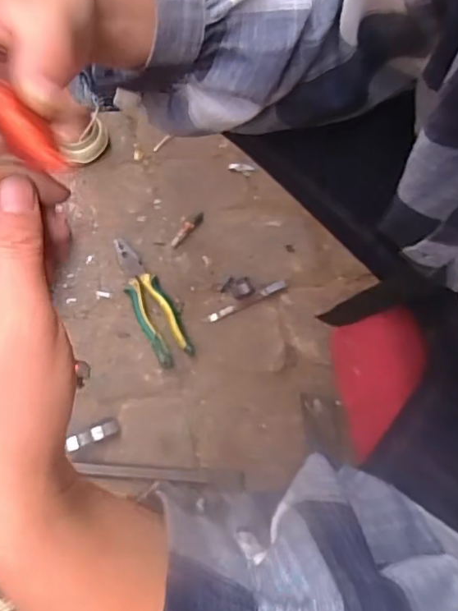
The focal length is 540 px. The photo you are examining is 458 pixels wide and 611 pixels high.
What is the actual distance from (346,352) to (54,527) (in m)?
0.54

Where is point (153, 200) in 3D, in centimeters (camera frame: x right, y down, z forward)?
(-12.1, -16.6, 82.4)

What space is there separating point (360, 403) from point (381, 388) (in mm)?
57

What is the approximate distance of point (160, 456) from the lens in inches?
30.06

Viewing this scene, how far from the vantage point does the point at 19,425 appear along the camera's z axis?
0.19 m

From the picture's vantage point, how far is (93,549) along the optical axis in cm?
21.8

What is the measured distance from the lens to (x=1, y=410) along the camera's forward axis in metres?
0.19

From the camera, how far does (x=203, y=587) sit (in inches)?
9.47

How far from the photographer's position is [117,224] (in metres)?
0.81

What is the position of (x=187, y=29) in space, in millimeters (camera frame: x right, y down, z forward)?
(-24, -162, 291)

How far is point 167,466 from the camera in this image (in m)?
0.76

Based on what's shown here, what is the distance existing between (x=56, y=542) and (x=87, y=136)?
2.233ft

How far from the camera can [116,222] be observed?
805 millimetres

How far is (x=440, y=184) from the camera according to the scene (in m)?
0.37

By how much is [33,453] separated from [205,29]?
0.809ft

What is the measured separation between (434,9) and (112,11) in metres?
0.18

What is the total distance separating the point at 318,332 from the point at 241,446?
183 mm

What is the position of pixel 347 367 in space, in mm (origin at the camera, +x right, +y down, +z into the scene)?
(131, 60, 716)
